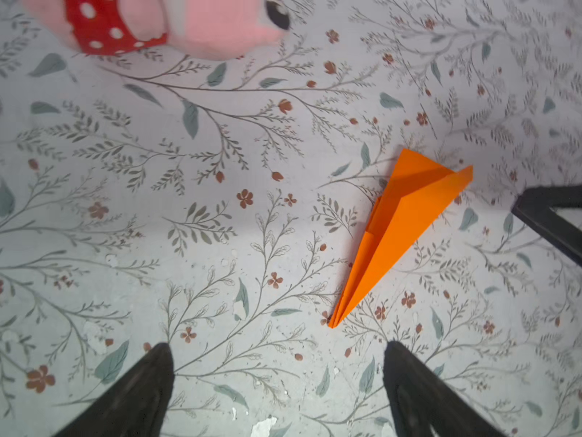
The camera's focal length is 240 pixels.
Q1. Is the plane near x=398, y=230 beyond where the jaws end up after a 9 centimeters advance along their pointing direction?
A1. Yes.

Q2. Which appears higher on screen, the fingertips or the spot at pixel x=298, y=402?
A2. The fingertips are higher in the picture.

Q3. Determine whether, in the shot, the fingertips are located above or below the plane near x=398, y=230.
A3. The fingertips appear below the plane near x=398, y=230 in the shot.

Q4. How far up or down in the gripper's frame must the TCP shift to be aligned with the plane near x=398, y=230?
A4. Move 2.8 centimeters down.

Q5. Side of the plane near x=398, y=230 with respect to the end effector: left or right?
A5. My answer: right.

